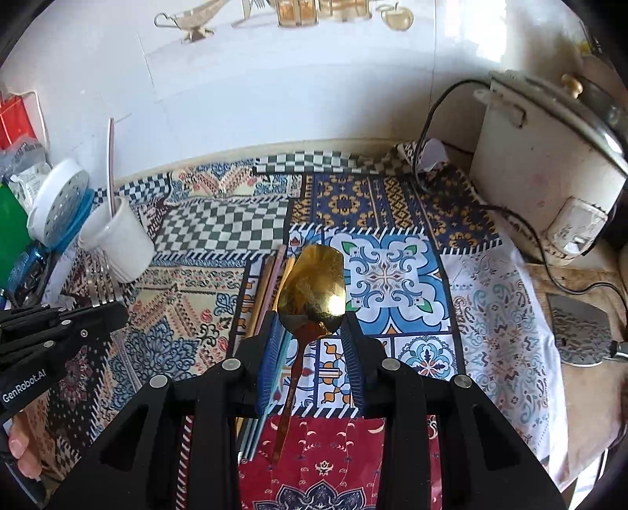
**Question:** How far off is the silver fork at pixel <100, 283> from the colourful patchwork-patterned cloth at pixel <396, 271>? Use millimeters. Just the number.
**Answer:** 420

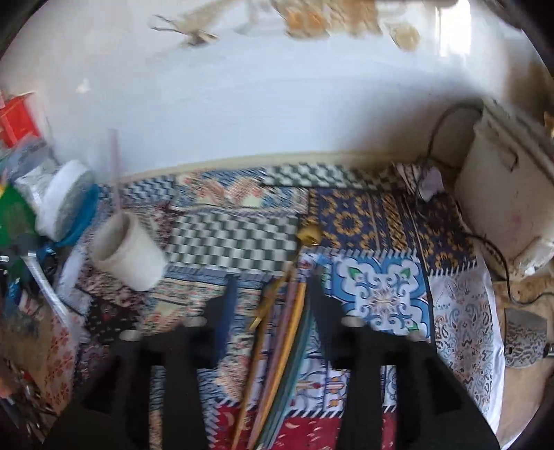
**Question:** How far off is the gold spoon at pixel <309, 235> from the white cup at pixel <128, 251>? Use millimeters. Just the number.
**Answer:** 238

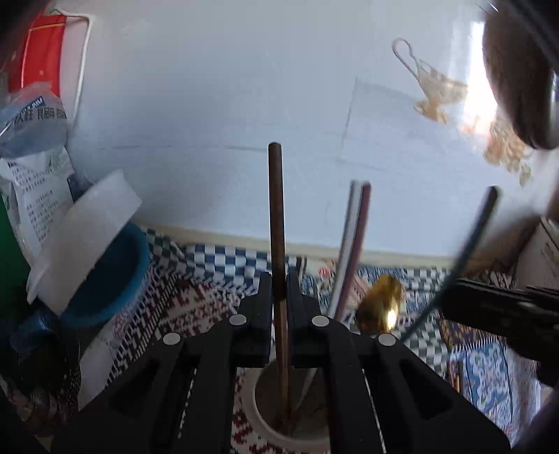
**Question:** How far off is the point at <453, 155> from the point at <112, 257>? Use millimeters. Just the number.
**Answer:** 496

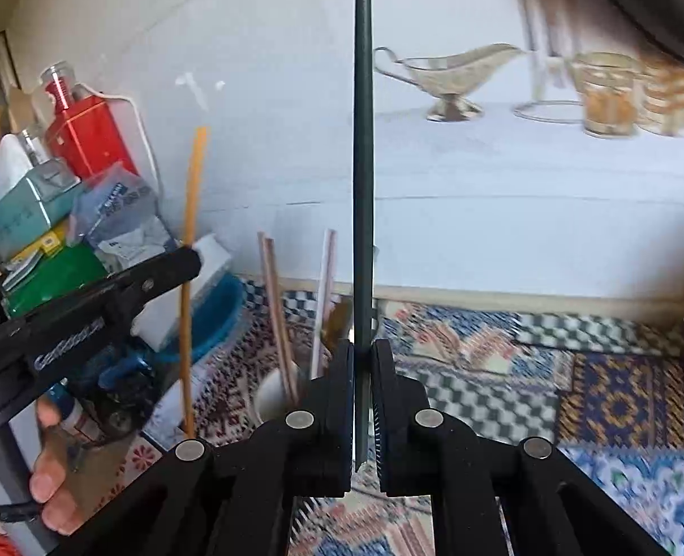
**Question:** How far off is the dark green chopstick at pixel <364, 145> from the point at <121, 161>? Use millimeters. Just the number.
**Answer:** 561

